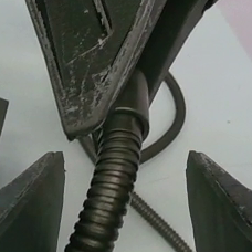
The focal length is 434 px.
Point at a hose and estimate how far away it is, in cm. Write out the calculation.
Pixel: (100, 220)
Endpoints: (79, 219), (118, 232)
Apparent size = √((118 - 79)² + (232 - 219)²) = 41 px
Actual size ≈ 1.2 cm
Depth = focal length × actual size / apparent size = 434 × 1.2 / 41 = 12.7 cm
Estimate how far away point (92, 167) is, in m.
0.47
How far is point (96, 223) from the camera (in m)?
0.12
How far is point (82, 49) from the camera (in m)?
0.15
